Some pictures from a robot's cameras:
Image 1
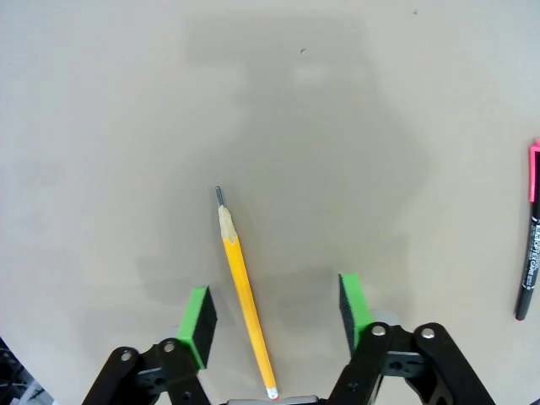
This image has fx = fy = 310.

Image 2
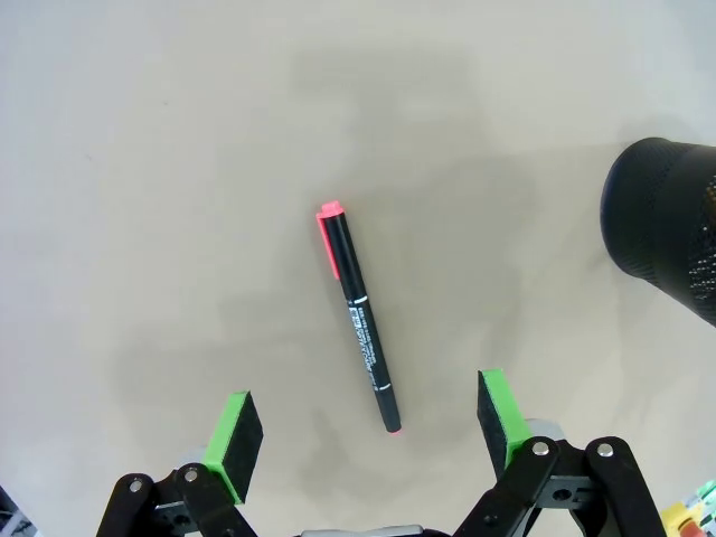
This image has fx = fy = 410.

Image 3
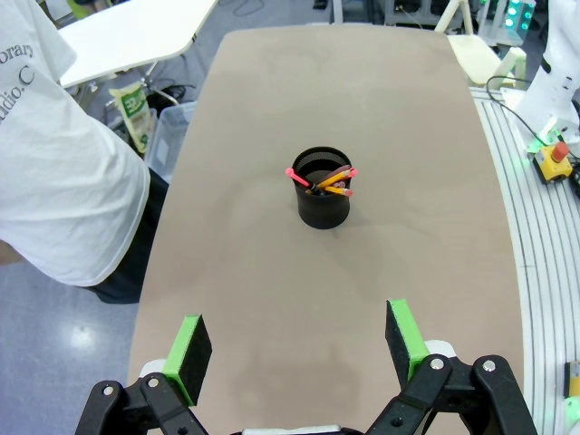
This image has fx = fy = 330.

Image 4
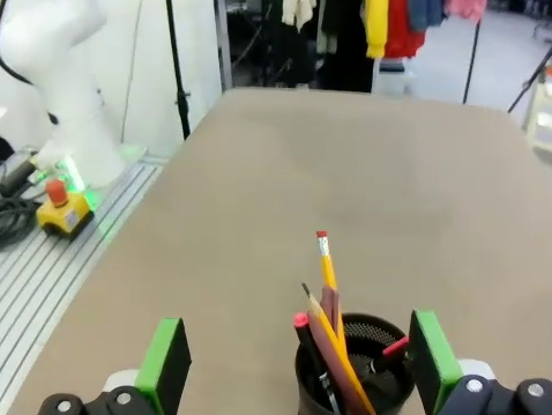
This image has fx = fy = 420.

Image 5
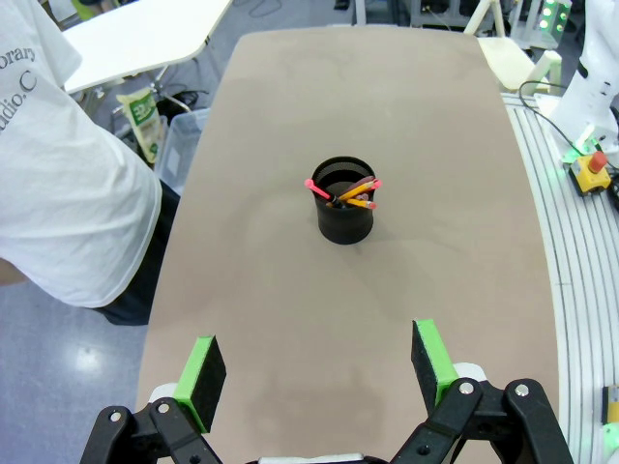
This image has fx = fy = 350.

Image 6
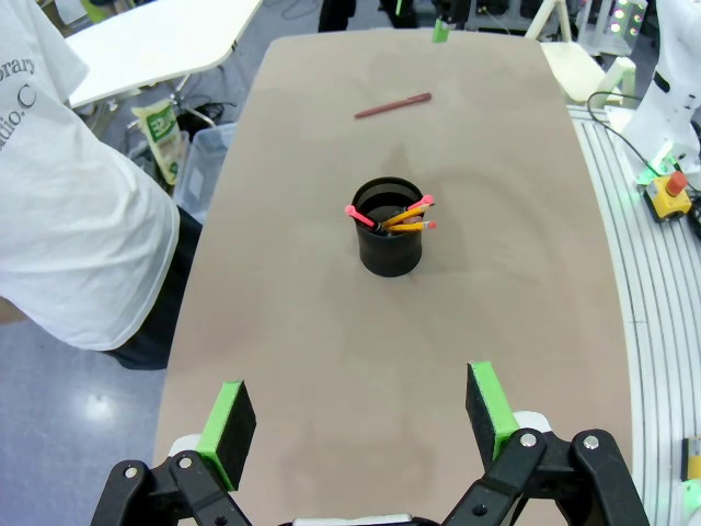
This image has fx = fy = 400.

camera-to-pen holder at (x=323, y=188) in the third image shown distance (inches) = 17.0
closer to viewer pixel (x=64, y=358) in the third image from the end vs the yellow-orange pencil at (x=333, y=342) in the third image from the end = yellow-orange pencil at (x=333, y=342) in the third image from the end
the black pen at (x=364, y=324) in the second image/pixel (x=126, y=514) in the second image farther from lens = black pen at (x=364, y=324) in the second image
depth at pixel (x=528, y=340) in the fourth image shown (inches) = 14.2
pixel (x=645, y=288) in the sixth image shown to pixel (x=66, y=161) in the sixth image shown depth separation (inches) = 5.2
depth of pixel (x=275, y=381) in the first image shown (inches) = 7.6
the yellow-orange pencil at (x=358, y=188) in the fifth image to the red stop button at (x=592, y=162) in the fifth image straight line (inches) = 23.2
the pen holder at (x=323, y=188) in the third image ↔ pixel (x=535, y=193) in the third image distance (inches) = 22.3
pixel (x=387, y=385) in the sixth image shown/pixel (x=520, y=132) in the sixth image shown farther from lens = pixel (x=520, y=132) in the sixth image shown
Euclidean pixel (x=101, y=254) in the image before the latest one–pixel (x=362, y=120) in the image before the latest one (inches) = 21.2
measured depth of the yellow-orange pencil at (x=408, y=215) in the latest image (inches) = 16.3
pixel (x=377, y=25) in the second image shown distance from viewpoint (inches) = 6.4
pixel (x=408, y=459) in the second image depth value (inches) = 9.5
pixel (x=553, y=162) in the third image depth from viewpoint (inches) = 23.2
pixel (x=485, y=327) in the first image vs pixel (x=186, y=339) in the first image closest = pixel (x=186, y=339) in the first image
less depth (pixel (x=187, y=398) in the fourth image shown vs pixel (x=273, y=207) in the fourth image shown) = pixel (x=187, y=398) in the fourth image shown
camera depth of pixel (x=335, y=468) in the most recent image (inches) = 16.2
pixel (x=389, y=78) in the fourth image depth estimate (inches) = 118.7
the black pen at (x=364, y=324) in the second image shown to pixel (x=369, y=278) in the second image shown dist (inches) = 0.9
